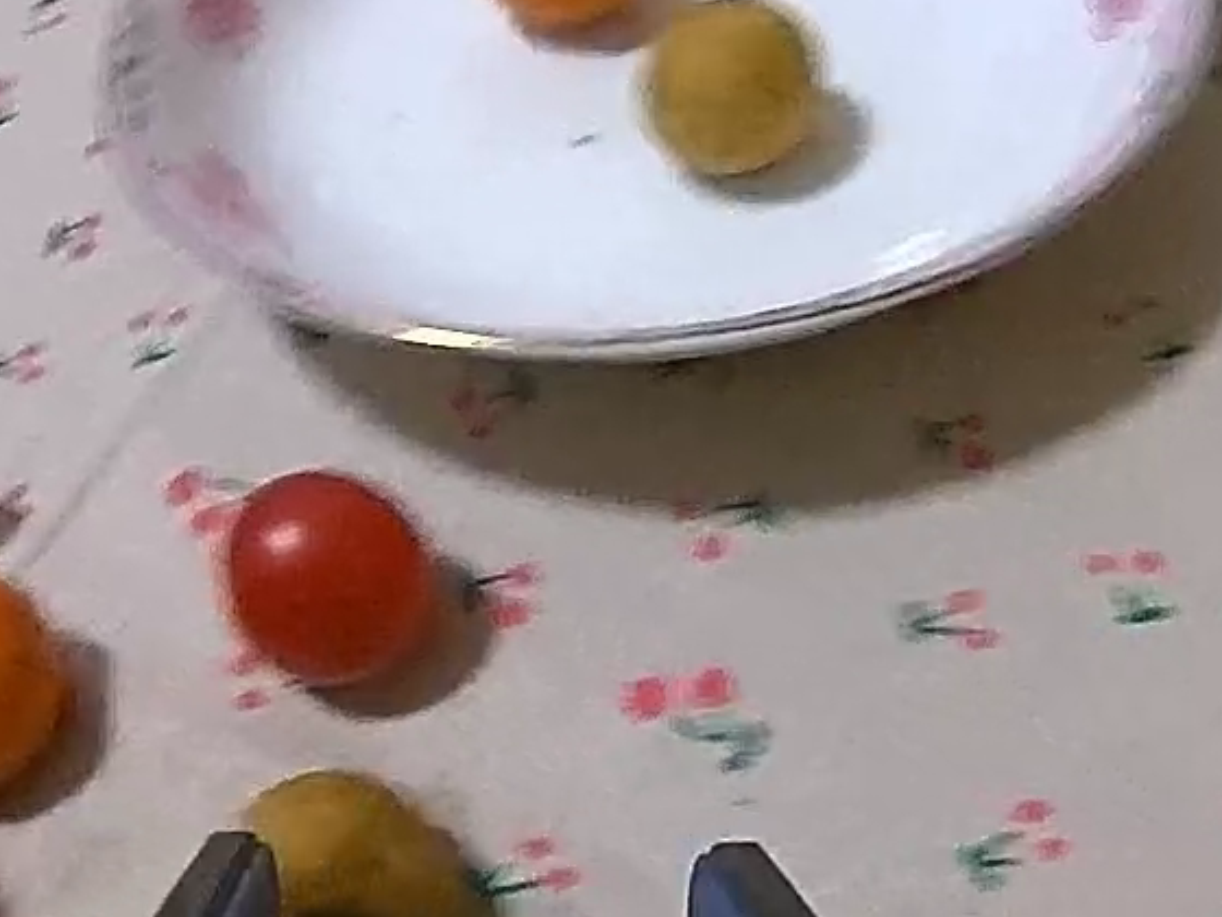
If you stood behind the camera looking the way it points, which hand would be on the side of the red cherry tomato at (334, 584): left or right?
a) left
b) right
a) left
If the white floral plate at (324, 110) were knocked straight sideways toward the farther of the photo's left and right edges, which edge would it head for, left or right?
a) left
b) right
b) right
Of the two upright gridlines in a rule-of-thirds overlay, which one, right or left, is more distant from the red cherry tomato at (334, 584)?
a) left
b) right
b) right
